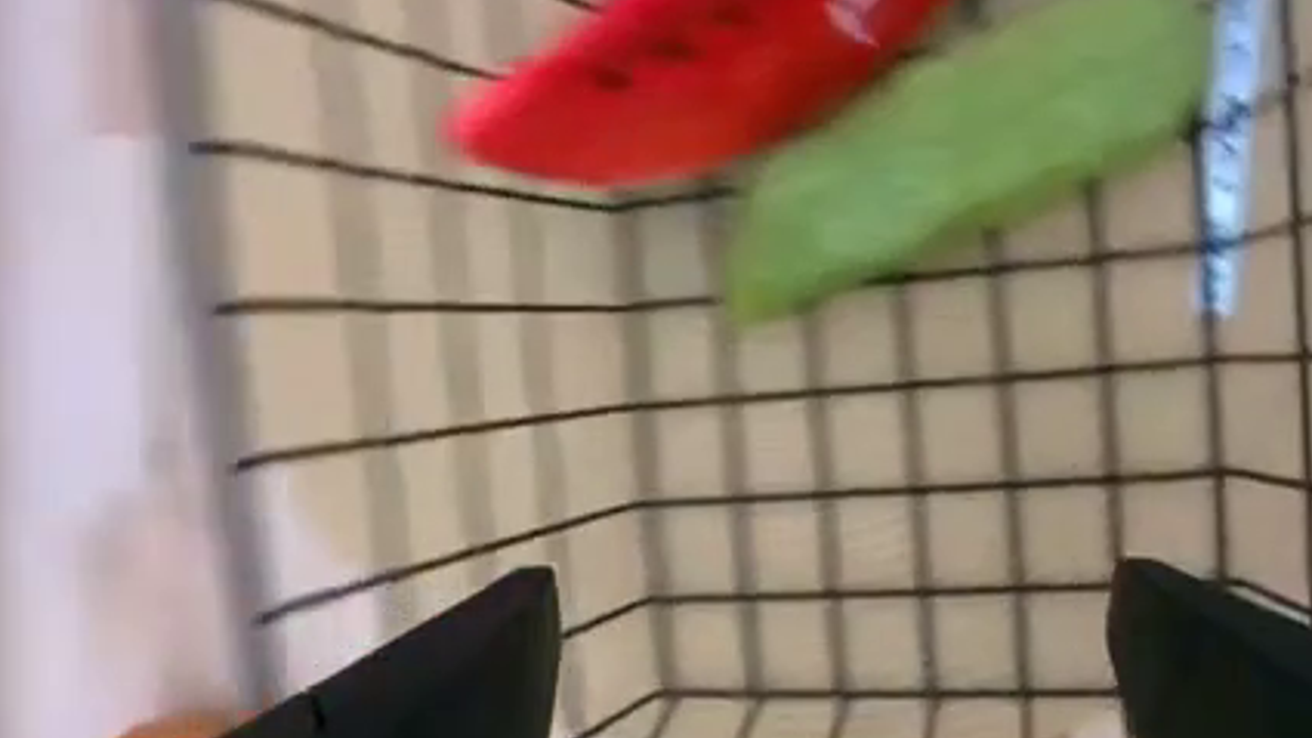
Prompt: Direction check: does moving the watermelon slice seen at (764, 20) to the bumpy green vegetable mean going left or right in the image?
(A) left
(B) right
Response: B

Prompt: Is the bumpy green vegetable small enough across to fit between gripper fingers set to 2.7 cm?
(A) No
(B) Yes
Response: A

